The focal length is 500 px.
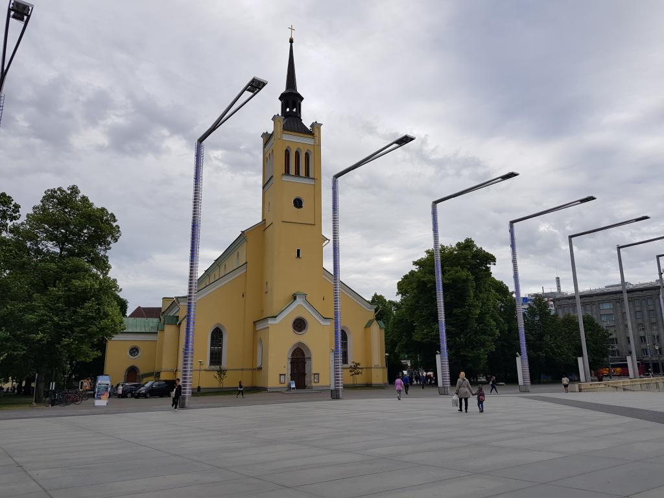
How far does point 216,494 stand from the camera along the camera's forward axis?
21.9ft

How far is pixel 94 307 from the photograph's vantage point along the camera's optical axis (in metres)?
32.3

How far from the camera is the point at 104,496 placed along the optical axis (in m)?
6.64

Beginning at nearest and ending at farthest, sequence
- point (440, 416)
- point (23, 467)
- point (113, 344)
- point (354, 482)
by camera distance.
point (354, 482) → point (23, 467) → point (440, 416) → point (113, 344)

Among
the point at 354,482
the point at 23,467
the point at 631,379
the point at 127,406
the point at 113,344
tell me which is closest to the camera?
the point at 354,482

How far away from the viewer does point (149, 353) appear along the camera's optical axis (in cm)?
5319

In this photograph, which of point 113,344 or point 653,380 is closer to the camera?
point 653,380

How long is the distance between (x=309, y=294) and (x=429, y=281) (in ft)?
37.6

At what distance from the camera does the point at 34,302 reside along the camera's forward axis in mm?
30781

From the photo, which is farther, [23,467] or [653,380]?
[653,380]

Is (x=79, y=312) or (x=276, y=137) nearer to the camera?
(x=79, y=312)

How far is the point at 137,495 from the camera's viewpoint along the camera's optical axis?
6.65m

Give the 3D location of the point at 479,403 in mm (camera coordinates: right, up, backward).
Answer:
(5503, -5745, -18562)

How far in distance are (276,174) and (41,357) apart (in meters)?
23.5

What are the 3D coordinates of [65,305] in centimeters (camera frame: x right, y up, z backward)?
(-1718, -365, -3203)

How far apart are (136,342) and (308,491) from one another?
50964 mm

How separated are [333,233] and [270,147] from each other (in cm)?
2024

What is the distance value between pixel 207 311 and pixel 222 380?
5.97m

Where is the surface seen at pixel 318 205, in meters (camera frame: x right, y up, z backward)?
(-1.24, 4.08, -46.41)

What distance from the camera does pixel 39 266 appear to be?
3212 cm

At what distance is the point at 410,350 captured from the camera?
5031 centimetres

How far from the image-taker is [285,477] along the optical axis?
25.1 ft

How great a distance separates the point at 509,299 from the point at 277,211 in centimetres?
2944
